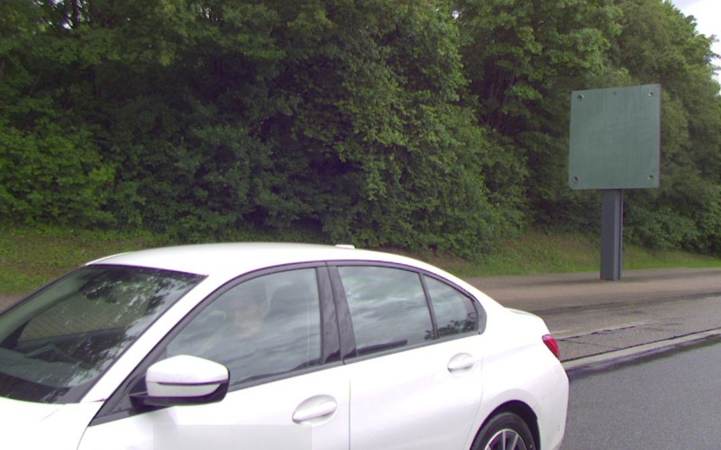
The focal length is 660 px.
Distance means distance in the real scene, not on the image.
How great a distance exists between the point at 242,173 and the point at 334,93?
330 centimetres

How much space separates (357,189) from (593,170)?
807cm

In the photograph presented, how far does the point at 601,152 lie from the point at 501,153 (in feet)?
13.7

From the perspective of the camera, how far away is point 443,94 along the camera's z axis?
2109cm

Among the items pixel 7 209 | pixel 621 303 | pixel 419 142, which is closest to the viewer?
pixel 7 209

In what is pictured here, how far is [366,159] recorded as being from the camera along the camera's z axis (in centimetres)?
2074

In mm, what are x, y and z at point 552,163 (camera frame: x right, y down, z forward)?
(7898, -2422, 28224)

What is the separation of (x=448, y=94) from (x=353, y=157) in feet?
14.6

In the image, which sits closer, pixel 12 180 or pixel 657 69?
pixel 12 180

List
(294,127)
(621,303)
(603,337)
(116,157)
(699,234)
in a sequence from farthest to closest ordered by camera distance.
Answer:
(699,234) > (294,127) > (116,157) > (621,303) > (603,337)

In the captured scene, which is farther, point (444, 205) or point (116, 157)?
point (444, 205)

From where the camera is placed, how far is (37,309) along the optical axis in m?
3.12

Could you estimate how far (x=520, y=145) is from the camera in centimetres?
2946

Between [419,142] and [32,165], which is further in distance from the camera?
[419,142]

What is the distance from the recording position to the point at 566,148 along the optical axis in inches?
1124

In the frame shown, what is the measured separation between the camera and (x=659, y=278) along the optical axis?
2277 cm

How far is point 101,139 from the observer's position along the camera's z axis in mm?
17632

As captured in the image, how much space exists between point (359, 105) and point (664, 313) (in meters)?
8.49

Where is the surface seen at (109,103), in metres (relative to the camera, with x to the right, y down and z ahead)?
(-6.90, -3.24, 17.80)

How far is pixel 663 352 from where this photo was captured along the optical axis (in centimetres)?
920

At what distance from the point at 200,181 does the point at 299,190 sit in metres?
3.45

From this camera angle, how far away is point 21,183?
14.8 meters

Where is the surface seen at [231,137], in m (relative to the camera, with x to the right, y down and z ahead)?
(-3.30, -2.13, 16.72)
